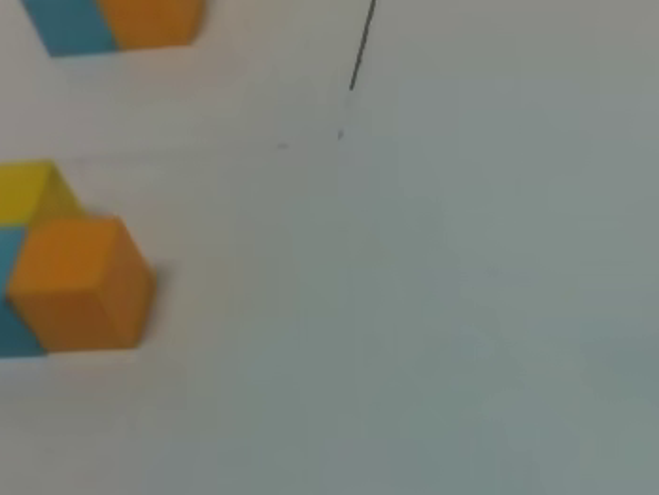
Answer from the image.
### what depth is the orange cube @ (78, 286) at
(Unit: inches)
17.7 in

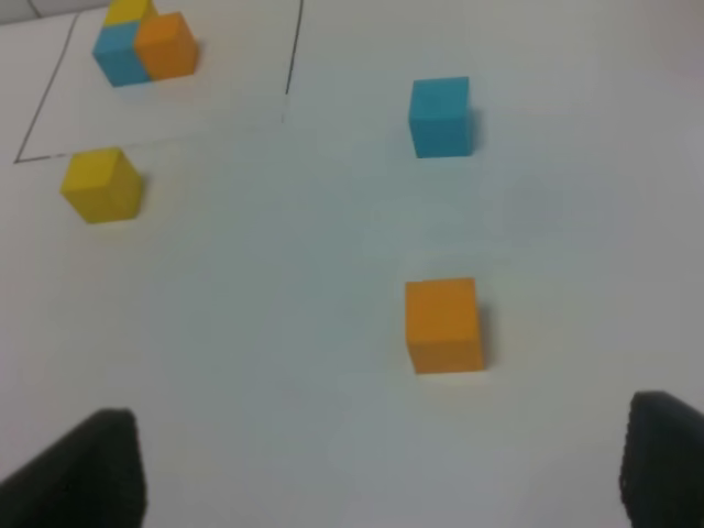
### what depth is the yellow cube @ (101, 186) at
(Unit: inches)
19.1 in

